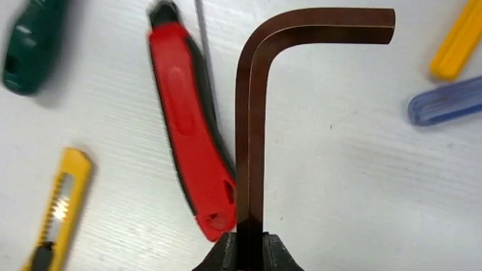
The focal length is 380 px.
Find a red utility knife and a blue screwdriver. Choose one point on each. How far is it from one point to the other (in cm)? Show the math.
Red utility knife: at (205, 166), depth: about 23.8 cm
Blue screwdriver: at (459, 99), depth: about 21.8 cm
Gap in the image plane: about 15.4 cm
Depth gap = 23.8 - 21.8 = 2.0 cm
Distance = sqrt(gap in the image plane^2 + depth gap^2) = sqrt(15.4^2 + 2.0^2) = 15.5 cm
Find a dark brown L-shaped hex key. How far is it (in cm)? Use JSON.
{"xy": [356, 26], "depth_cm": 10.3}
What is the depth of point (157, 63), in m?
0.237
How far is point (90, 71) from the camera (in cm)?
26.1
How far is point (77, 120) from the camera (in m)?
0.267
